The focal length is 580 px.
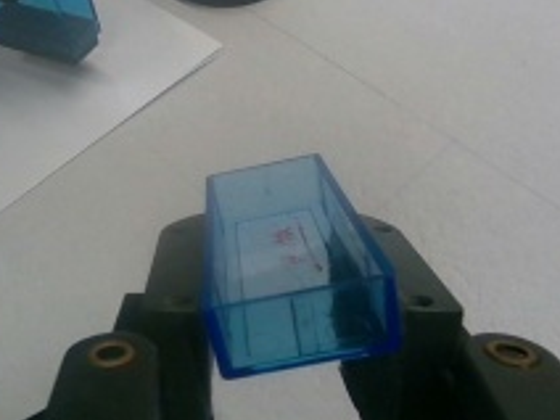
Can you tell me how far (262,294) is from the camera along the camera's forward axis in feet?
0.253

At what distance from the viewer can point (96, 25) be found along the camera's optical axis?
24.3 centimetres

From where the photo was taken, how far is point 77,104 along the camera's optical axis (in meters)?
0.247

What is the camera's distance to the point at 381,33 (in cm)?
28.0

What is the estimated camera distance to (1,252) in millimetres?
205

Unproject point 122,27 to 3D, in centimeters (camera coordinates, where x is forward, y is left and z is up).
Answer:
(27.7, 7.7, 8.9)

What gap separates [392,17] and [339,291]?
0.239m

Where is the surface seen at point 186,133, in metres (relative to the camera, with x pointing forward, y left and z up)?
(0.241, 0.040, 0.032)

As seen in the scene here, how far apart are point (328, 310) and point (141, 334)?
25 mm

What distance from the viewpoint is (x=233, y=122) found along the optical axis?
0.803ft

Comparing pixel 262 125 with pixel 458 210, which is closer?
pixel 458 210

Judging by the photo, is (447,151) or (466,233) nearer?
(466,233)

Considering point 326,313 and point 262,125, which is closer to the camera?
point 326,313

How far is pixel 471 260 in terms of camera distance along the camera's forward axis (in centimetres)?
21.2

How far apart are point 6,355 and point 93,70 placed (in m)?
0.137

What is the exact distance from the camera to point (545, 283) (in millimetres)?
208

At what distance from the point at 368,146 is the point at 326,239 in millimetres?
156
